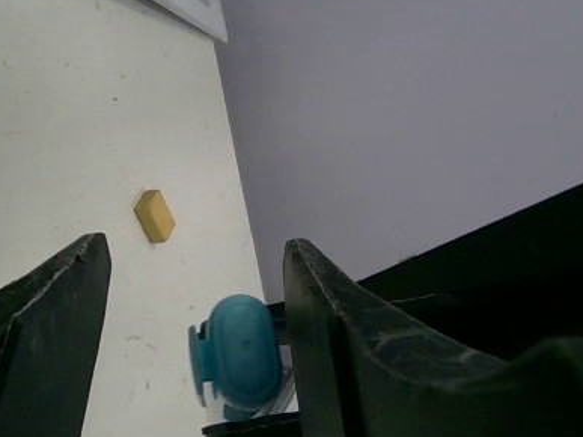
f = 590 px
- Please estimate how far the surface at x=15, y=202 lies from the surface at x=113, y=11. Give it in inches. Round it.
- 7 in.
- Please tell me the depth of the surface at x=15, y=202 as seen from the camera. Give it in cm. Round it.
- 29 cm.
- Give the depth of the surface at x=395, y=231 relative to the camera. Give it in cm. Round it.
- 64 cm.
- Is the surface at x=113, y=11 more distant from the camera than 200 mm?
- Yes.
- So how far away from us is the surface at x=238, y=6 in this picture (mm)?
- 611 mm.
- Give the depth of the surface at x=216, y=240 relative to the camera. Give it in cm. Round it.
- 52 cm.
